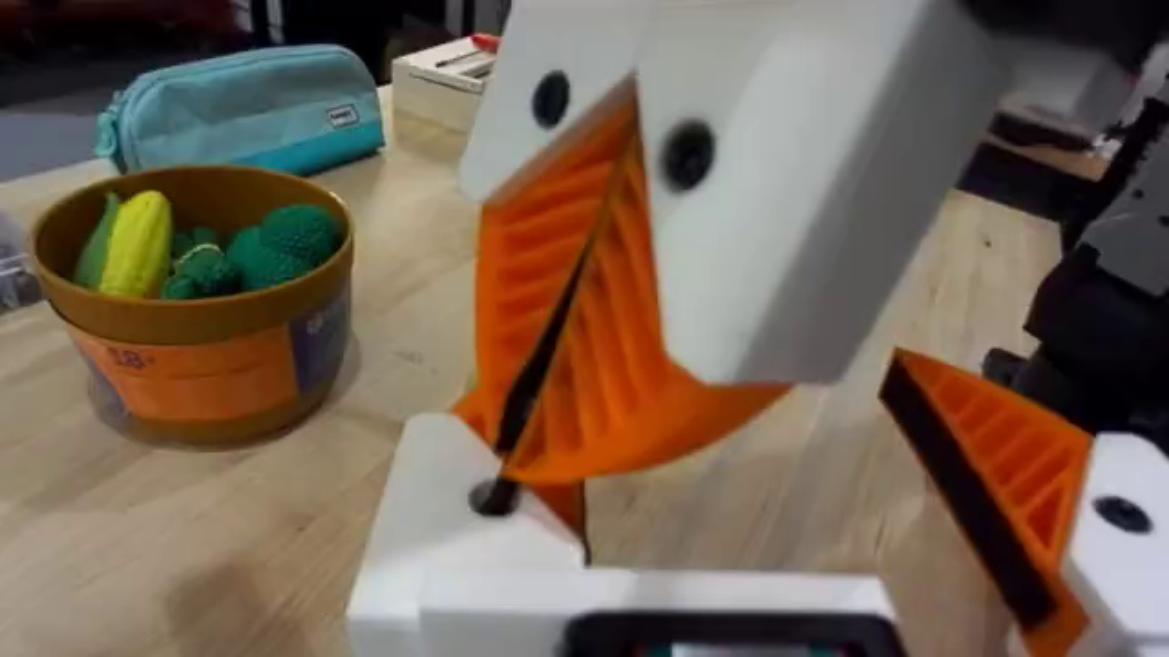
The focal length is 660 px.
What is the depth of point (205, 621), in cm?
27.7
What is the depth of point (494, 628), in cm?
9.4
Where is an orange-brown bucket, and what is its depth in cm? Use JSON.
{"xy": [192, 354], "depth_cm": 29.8}
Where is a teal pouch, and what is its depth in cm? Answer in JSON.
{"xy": [247, 101], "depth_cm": 52.1}
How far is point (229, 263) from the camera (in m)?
0.325
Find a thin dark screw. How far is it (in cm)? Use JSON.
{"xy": [545, 367], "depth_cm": 16.0}
